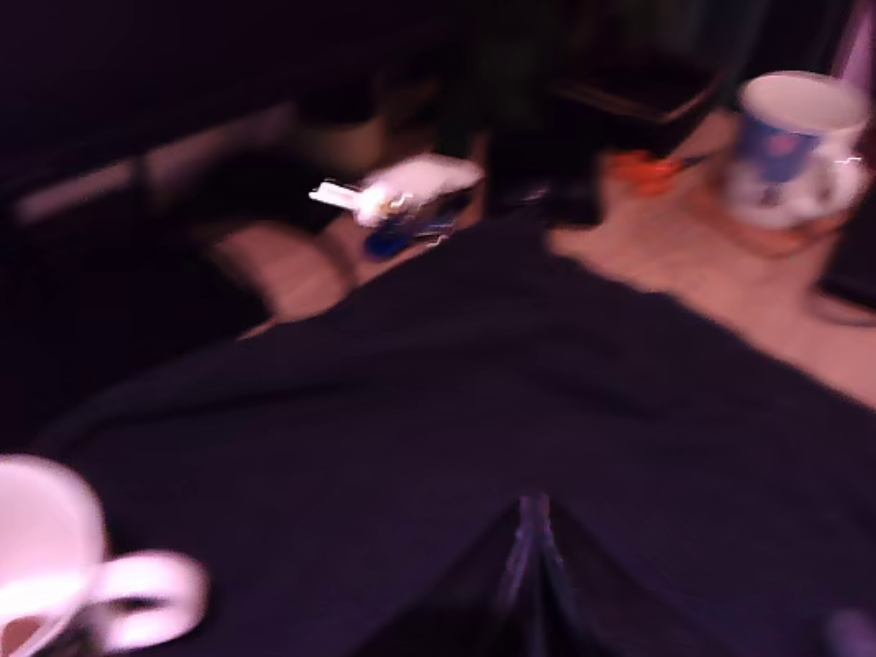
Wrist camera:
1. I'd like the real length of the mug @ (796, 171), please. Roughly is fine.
about 11 cm
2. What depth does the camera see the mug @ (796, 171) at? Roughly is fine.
about 50 cm
